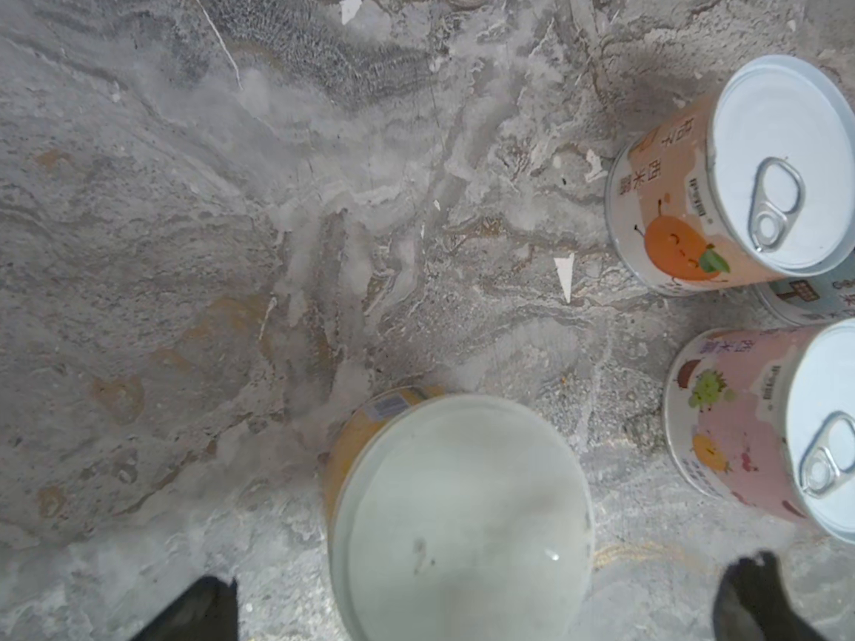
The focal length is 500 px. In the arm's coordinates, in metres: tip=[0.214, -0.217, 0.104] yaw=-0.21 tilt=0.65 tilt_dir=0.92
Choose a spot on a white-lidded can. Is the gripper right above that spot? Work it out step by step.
White-lidded can: pixel (737, 193)
Going straight down, the gripper lands at: (435, 563)
Offset right in the picture ~ 0.111 m
Offset up in the picture ~ 0.097 m
Picture right, in the arm's axes = (cos(yaw), sin(yaw)) = (cos(-0.21), sin(-0.21)) = (0.978, -0.208)
Picture up, in the arm's axes = (-sin(yaw), cos(yaw)) = (0.208, 0.978)
Move = offset right * picture right + offset up * picture up = 0.111 * (0.978, -0.208) + 0.097 * (0.208, 0.978) = (0.129, 0.072) m
New position = tip + move = (0.214, -0.217) + (0.129, 0.072) = (0.343, -0.145) m
Distance to move = sqrt(0.129**2 + 0.072**2) = 0.148 m
Lined up (within 0.02 m)? 0.148 >= 0.02, so no
